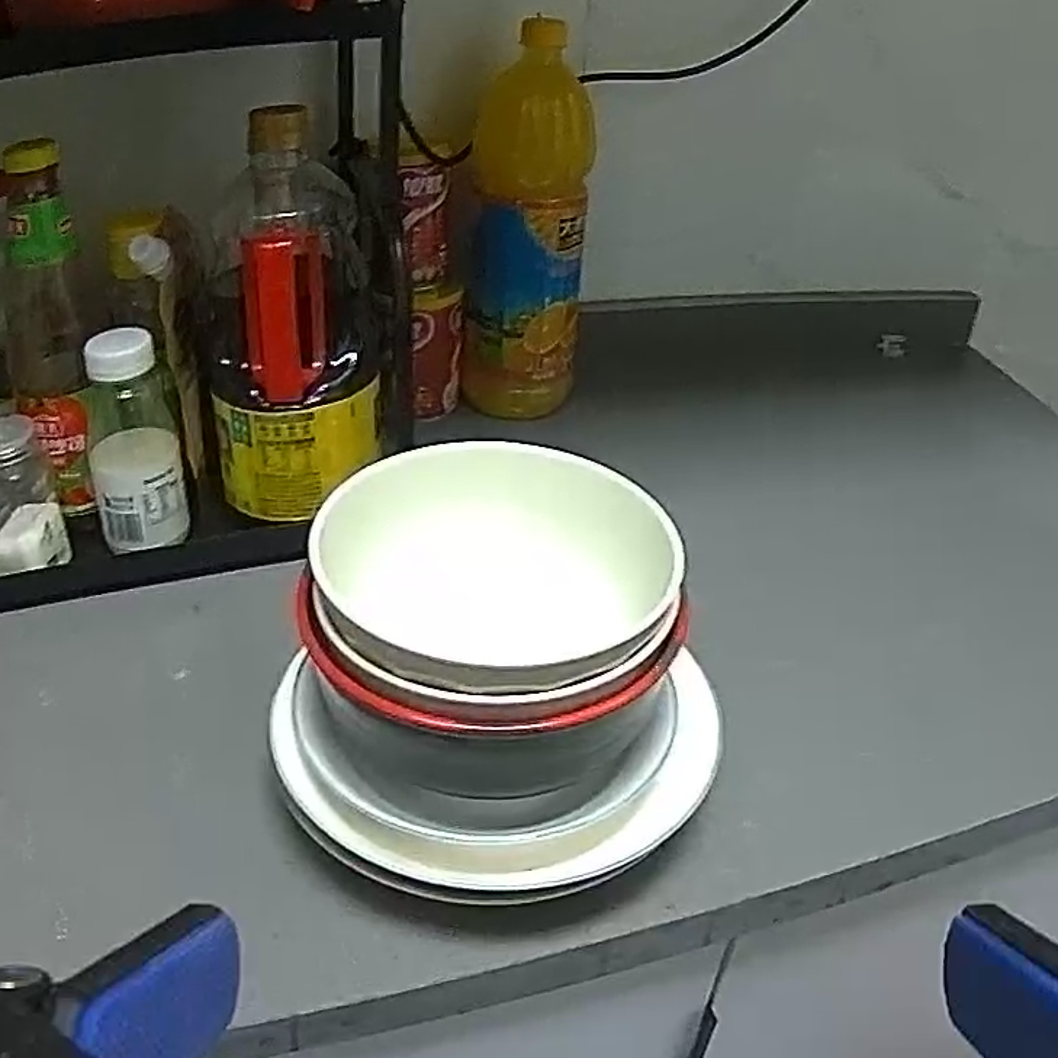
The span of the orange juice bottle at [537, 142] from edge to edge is 7.0 cm.
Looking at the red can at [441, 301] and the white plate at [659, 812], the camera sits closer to the white plate.
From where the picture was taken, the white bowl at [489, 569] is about 47.8 cm away.
